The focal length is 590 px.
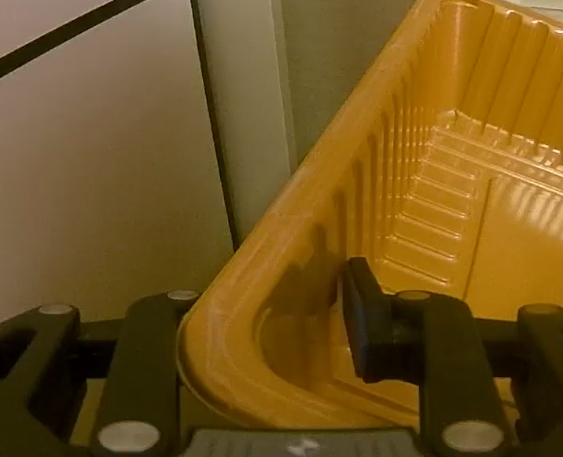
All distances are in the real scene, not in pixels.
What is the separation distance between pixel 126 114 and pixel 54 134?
0.065 metres

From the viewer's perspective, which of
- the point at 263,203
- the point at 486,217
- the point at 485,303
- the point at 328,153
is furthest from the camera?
the point at 263,203

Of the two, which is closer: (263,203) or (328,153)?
(328,153)

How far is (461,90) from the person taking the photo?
30.0 centimetres

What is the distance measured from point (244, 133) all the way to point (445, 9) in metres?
0.245

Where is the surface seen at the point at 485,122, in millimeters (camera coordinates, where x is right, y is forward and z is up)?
(112, 305, 56)

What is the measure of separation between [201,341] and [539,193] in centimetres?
22.1

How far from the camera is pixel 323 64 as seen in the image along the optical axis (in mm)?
469

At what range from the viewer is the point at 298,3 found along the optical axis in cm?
43.8

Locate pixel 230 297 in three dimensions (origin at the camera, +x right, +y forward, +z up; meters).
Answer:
(-0.010, 0.116, -0.014)

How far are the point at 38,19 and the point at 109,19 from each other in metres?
0.060

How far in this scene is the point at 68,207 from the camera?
14.16 inches

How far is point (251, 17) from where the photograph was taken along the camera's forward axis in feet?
1.375

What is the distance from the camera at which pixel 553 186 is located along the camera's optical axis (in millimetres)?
276

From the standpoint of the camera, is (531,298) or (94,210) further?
(94,210)

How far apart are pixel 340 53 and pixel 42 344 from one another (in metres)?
0.415

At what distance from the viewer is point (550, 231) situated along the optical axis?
252 millimetres

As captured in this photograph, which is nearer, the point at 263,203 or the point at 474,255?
the point at 474,255

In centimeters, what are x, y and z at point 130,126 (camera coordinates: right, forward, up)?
(-10.5, 39.4, 6.9)

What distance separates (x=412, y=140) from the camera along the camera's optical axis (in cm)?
24.2

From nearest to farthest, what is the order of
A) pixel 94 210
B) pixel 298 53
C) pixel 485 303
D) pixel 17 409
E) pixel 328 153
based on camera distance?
pixel 17 409
pixel 328 153
pixel 485 303
pixel 94 210
pixel 298 53

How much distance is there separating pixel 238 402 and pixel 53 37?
289 millimetres

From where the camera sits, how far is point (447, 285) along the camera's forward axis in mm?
219
